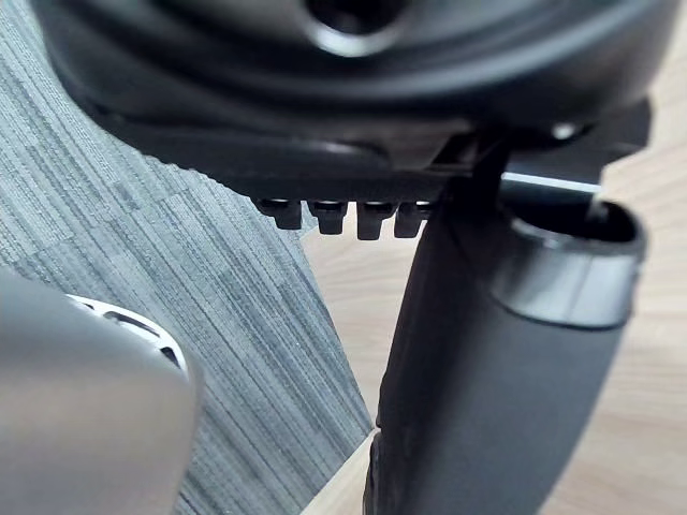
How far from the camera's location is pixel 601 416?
0.881ft

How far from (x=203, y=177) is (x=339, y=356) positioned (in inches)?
17.14

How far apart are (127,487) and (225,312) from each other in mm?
501

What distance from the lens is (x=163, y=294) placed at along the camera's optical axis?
0.526 metres

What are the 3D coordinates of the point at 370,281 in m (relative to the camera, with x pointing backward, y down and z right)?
(-0.470, 0.013, 0.021)

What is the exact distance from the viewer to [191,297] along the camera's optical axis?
54.6 centimetres

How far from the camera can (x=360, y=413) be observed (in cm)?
67.5

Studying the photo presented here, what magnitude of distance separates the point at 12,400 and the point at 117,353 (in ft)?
0.100

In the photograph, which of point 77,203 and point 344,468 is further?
point 344,468

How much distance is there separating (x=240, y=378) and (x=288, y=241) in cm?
27.2

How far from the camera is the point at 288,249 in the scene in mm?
647

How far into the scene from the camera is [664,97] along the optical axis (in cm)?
17.7

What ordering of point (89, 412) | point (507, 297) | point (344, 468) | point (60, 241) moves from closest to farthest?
point (507, 297), point (89, 412), point (60, 241), point (344, 468)

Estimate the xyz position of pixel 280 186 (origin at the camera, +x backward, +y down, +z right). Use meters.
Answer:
(-0.074, -0.020, -0.018)

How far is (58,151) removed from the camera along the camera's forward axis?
1.576 ft

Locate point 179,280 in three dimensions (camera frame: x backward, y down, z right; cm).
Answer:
(-54.0, 1.4, -29.9)

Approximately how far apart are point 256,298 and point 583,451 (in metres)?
0.517

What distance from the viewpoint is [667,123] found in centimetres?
18.0

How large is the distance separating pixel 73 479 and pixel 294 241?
23.23 inches

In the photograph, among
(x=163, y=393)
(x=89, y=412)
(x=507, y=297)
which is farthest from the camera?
(x=163, y=393)

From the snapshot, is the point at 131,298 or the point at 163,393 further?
the point at 131,298

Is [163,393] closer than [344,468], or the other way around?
[163,393]

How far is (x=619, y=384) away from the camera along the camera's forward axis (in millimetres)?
249
